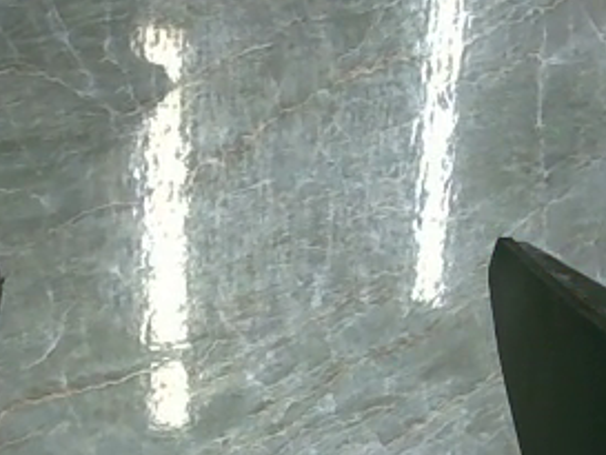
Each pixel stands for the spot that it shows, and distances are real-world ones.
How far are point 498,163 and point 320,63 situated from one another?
0.072 meters

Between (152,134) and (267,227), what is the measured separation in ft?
0.147

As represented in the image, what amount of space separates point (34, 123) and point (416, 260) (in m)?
0.126

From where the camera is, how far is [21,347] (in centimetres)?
23.1

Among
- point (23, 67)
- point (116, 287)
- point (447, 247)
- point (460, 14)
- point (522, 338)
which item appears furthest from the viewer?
point (447, 247)

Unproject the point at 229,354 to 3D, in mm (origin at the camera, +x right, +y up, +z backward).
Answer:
(-22, -37, -259)

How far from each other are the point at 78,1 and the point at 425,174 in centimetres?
11.7

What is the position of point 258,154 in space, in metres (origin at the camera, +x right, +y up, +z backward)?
(-0.013, 0.021, -0.243)

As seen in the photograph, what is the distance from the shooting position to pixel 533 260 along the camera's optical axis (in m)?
0.133

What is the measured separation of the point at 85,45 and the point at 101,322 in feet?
0.249

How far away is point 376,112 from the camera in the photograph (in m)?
0.255

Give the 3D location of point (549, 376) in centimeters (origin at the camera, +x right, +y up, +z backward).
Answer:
(3.4, -2.0, -12.4)

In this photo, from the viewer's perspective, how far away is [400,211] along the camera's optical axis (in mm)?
269

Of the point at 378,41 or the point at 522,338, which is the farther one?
the point at 378,41

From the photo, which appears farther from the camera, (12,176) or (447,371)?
(447,371)

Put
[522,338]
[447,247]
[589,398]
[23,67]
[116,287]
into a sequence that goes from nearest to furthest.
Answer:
[589,398] → [522,338] → [23,67] → [116,287] → [447,247]

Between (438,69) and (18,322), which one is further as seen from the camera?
(438,69)

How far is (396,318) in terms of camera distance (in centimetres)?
28.1

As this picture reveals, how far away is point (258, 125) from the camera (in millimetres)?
240

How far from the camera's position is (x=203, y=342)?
0.834 ft

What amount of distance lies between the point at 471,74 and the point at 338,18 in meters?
0.050

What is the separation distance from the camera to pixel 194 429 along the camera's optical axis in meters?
0.262

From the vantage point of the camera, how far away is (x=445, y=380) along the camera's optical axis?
0.976 ft
